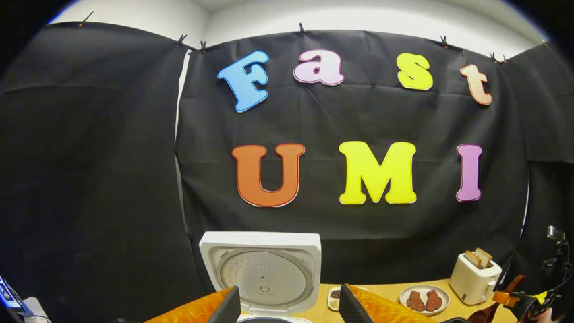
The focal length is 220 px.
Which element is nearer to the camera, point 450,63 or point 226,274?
point 226,274

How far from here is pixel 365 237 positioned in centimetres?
79.4

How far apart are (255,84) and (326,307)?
107.1 cm

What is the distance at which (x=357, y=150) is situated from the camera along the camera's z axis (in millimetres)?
855

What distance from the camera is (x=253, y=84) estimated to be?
0.957 meters

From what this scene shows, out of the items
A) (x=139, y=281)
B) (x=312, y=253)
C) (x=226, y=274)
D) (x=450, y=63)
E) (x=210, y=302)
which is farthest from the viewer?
(x=450, y=63)

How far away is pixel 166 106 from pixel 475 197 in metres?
1.491

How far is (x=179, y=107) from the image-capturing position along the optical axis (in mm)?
985

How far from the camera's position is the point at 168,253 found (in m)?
0.807

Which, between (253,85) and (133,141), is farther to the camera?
(253,85)

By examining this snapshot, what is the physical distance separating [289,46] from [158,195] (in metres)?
1.000

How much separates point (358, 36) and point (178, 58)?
91.8 cm

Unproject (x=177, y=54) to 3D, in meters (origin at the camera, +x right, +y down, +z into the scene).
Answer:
(-0.587, -0.683, 0.921)

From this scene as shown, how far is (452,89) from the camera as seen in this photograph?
72.7 cm

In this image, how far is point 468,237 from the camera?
0.649 metres

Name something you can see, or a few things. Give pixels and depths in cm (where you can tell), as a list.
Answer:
- plate (423, 293): 50.8 cm
- toaster (474, 277)

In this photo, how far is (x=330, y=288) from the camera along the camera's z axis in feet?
2.113

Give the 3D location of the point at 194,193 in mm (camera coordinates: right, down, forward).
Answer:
(-440, 156, 947)
